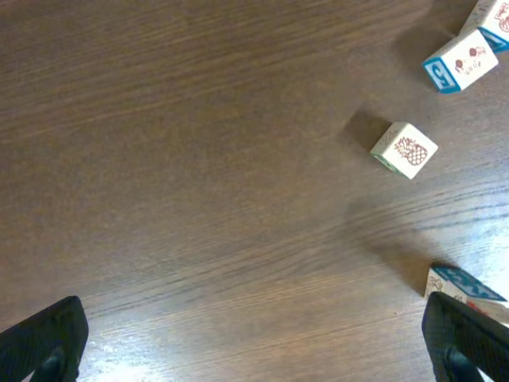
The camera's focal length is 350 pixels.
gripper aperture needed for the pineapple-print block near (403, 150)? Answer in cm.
3.6 centimetres
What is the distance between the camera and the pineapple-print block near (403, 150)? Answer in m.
0.252 metres
